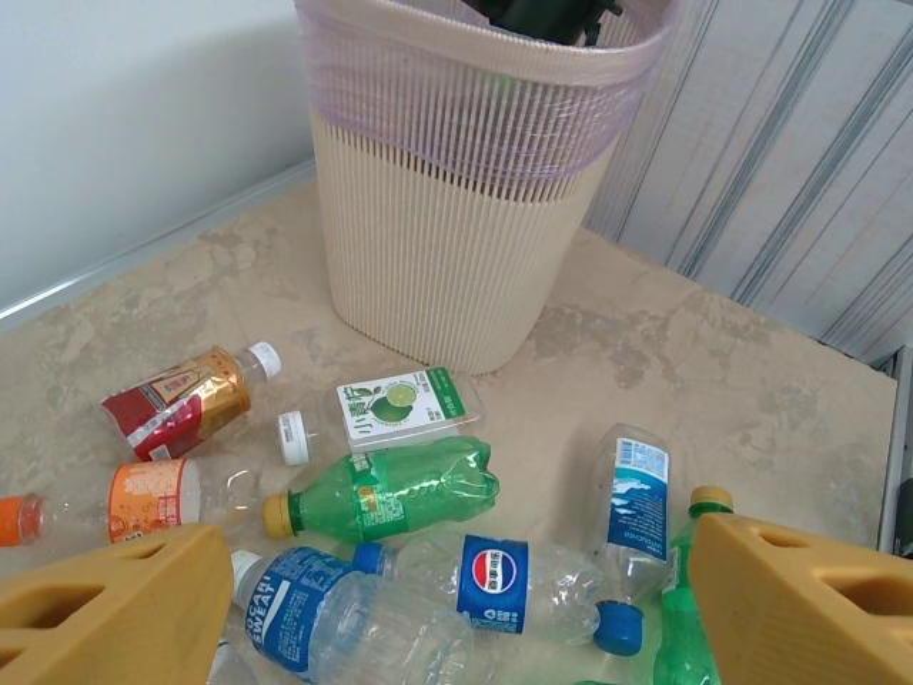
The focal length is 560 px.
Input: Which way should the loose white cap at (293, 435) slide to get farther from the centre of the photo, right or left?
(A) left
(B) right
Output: (A)
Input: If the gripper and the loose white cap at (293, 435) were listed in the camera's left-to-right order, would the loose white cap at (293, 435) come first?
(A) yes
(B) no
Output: (A)
